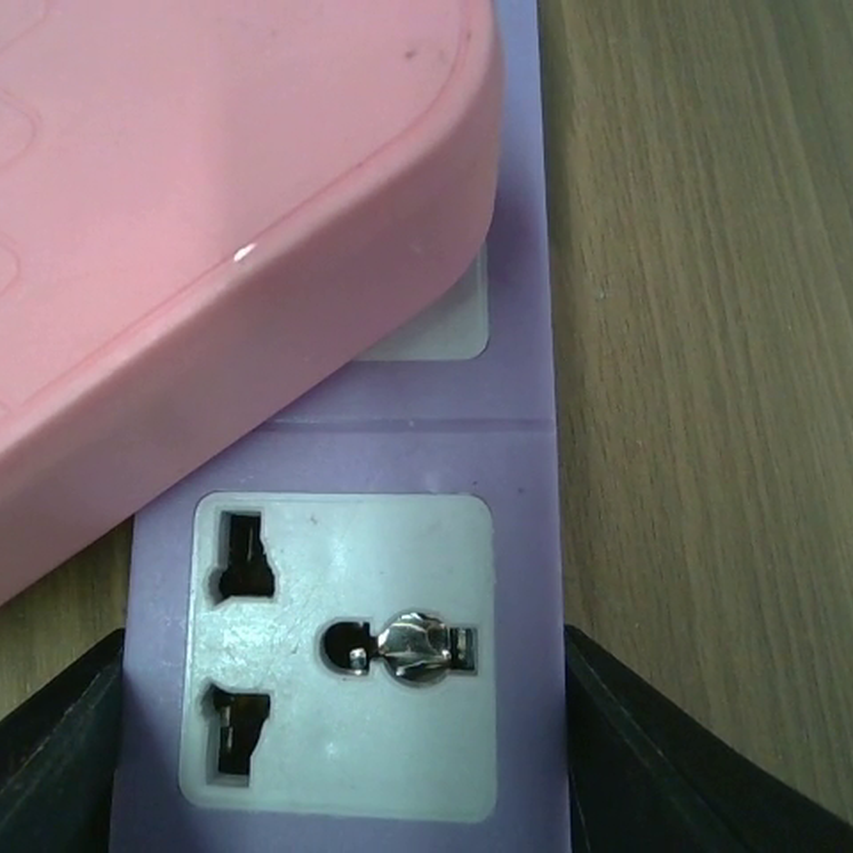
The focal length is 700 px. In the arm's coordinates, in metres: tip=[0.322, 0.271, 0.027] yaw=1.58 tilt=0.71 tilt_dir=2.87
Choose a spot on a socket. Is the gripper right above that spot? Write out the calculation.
Socket: at (356, 745)
Going straight down, the gripper lands at: (344, 668)
Error right in the picture ≈ -0.003 m
Error up in the picture ≈ -0.007 m
Picture right, in the arm's axes = (cos(yaw), sin(yaw)) = (cos(1.58), sin(1.58)) = (-0.009, 1.000)
Picture up, in the arm's axes = (-sin(yaw), cos(yaw)) = (-1.000, -0.009)
Move = error right × picture right + error up × picture up = -0.003 × (-0.009, 1.000) + (-0.007) × (-1.000, -0.009) = (0.007, -0.003) m
Goal = tip + move = (0.322, 0.271) + (0.007, -0.003) = (0.329, 0.268) m
Distance to move = √(0.007² + (-0.003)²) = 0.008 m
Lined up (within 0.02 m)? 0.008 < 0.02, so yes
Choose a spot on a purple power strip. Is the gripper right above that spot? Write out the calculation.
Purple power strip: at (395, 427)
Going straight down, the gripper lands at: (344, 668)
Error right in the picture ≈ 0.002 m
Error up in the picture ≈ 0.030 m
Picture right, in the arm's axes = (cos(yaw), sin(yaw)) = (cos(1.58), sin(1.58)) = (-0.009, 1.000)
Picture up, in the arm's axes = (-sin(yaw), cos(yaw)) = (-1.000, -0.009)
Move = error right × picture right + error up × picture up = 0.002 × (-0.009, 1.000) + 0.030 × (-1.000, -0.009) = (-0.030, 0.002) m
Goal = tip + move = (0.322, 0.271) + (-0.030, 0.002) = (0.292, 0.273) m
Distance to move = √((-0.030)² + 0.002²) = 0.030 m
Lined up (within 0.02 m)? 0.030 ≥ 0.02, so no
